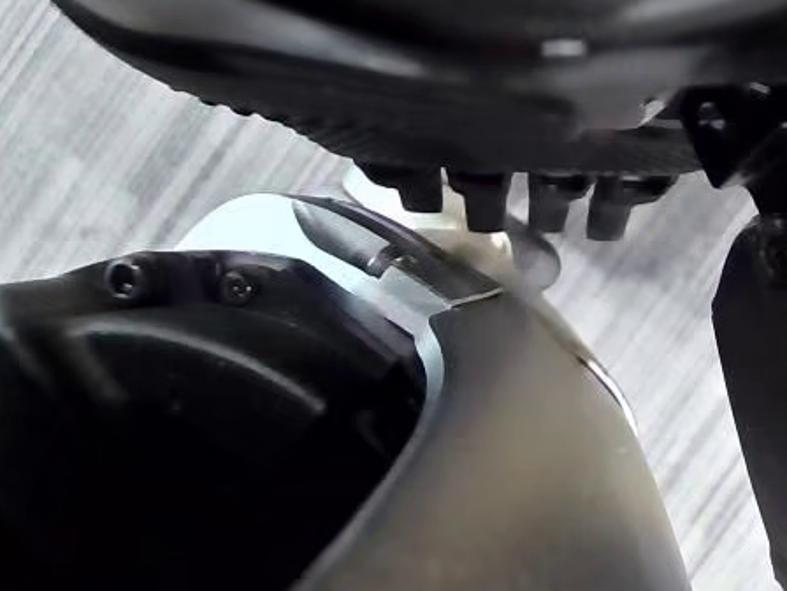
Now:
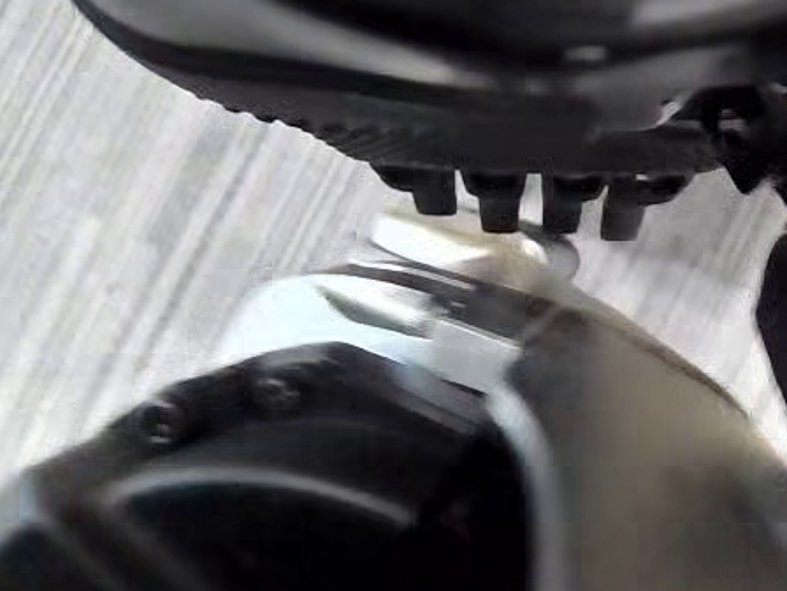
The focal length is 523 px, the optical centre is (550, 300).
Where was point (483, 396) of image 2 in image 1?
on the gripper
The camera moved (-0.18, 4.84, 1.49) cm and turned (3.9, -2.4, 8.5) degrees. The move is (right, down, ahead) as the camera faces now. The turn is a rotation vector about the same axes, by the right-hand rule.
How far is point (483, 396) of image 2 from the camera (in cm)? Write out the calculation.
Same point in image 1: it moves with the camera, so can't triangulate
Estimated depth ≈ 6.5 cm
